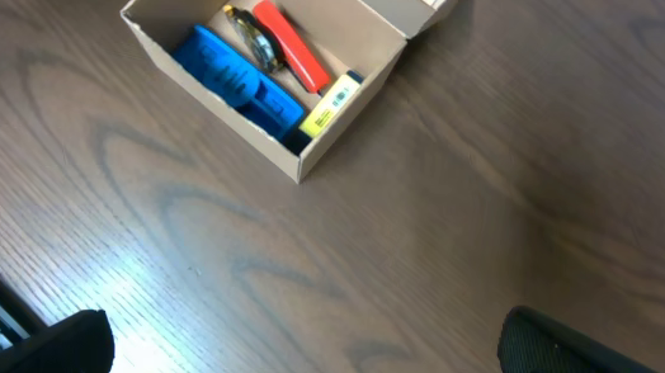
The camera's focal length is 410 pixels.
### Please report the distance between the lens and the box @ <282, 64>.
410 mm

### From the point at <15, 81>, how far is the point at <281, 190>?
293 mm

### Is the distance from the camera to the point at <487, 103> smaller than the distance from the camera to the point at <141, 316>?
No

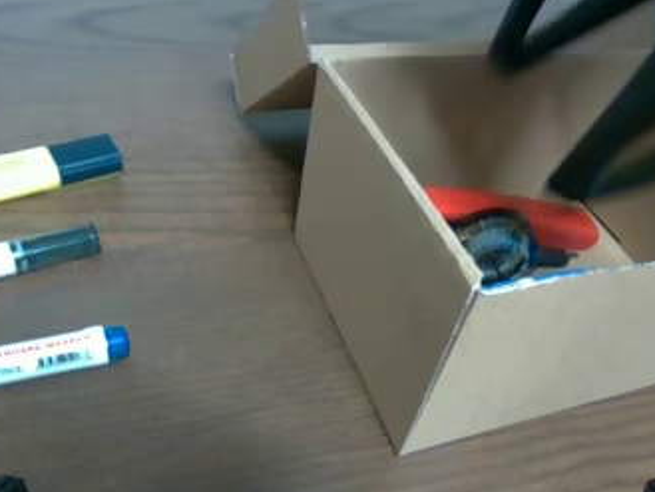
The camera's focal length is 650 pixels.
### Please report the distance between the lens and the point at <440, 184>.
351 mm

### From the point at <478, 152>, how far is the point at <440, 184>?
26 mm

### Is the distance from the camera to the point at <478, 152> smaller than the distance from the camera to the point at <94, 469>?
No

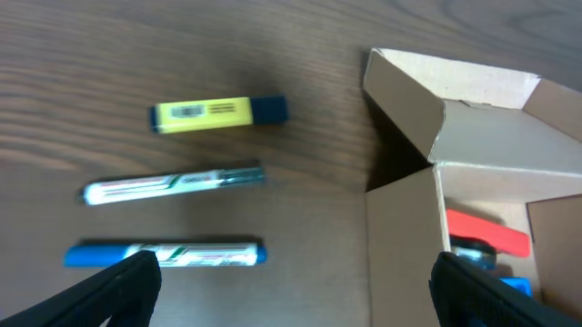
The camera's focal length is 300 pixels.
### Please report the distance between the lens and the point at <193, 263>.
217 mm

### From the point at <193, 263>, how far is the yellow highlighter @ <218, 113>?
121 mm

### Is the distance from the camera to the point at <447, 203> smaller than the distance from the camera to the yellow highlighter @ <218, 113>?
No

